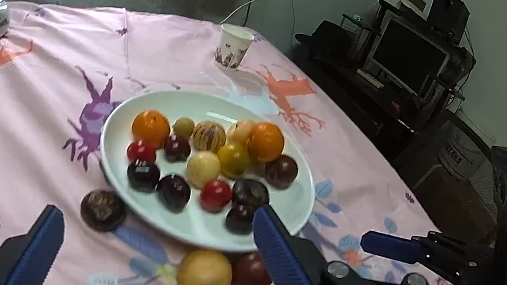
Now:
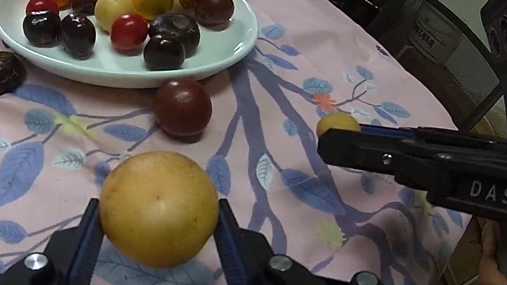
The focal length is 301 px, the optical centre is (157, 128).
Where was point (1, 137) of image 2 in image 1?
[108, 274]
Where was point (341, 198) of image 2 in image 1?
out of view
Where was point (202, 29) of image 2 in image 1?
[269, 190]
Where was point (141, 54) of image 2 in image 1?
[223, 216]
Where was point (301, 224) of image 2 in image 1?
out of view
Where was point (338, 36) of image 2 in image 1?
[374, 189]
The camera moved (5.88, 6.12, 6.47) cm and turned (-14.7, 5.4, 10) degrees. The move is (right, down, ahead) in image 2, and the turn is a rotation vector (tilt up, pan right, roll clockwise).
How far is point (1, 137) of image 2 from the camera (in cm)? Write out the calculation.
In image 1: (108, 274)
Lens distortion: too large to triangulate
Depth by eye ~ 18.3 cm
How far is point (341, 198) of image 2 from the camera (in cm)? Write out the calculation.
In image 1: out of view, so can't triangulate
Depth by eye ~ 18.6 cm
